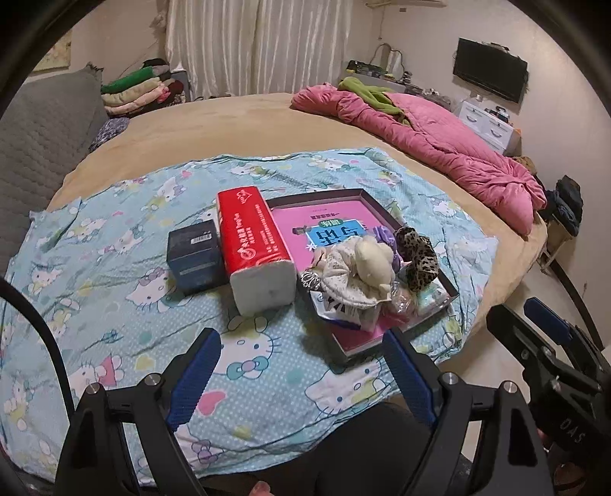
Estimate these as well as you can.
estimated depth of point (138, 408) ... 5.3 cm
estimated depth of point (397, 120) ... 89.8 cm
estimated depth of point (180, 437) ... 18.1 cm
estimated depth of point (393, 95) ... 96.9 cm
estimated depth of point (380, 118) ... 82.4 cm
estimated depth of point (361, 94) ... 89.3 cm
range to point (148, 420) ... 5.0 cm
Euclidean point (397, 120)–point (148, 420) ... 123.9 cm
